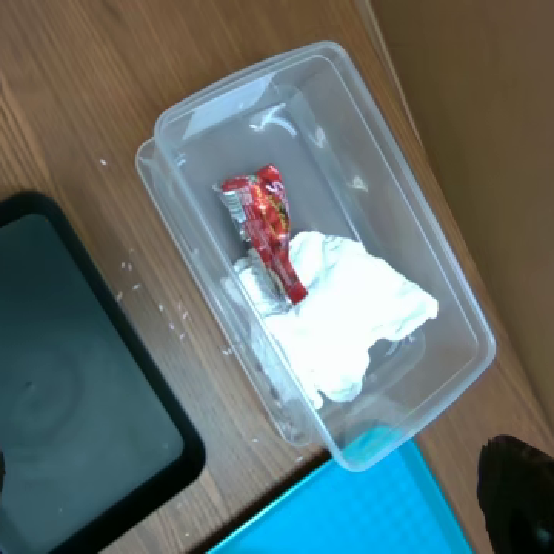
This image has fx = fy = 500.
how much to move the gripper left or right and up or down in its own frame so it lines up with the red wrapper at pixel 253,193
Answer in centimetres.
right: 0.8 cm, then down: 6.4 cm

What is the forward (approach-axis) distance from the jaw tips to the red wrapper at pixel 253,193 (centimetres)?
38.7 cm

